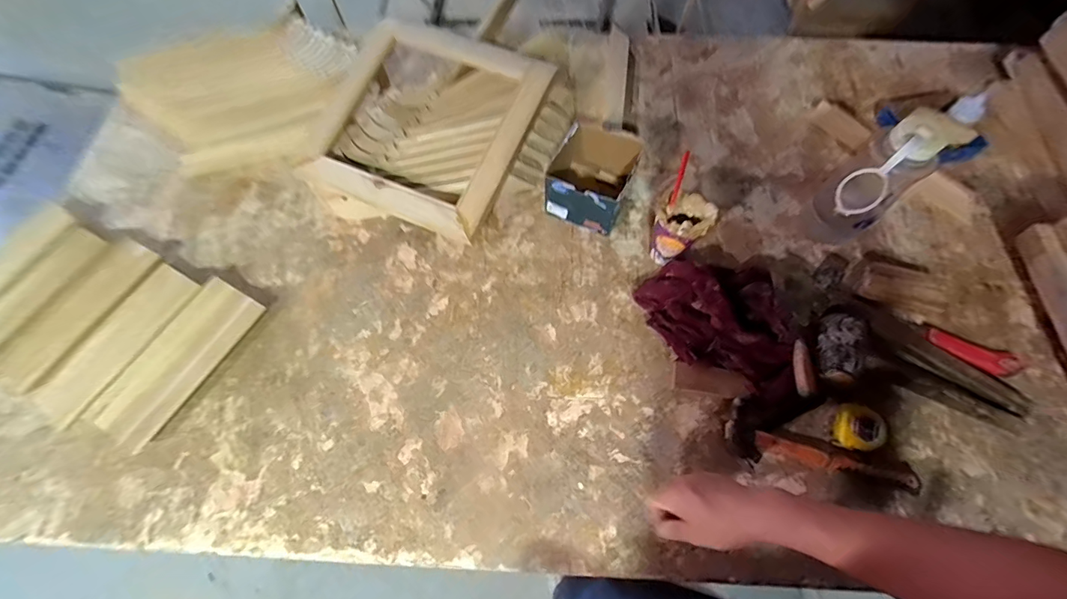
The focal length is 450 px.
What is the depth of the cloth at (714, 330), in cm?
74.1
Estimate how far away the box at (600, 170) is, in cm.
82.0
